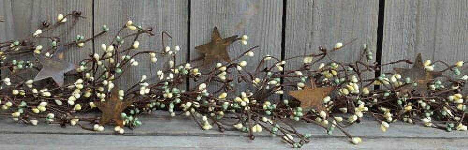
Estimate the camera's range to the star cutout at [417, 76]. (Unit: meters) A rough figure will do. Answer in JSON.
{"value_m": 1.00}
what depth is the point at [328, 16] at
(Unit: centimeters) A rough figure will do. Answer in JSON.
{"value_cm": 100}
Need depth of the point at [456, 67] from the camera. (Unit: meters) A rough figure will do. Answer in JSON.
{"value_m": 1.00}
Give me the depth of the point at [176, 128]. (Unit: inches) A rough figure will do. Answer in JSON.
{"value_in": 38}
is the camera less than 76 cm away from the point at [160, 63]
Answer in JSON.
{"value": false}
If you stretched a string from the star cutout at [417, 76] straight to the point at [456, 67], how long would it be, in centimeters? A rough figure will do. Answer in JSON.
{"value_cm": 4}
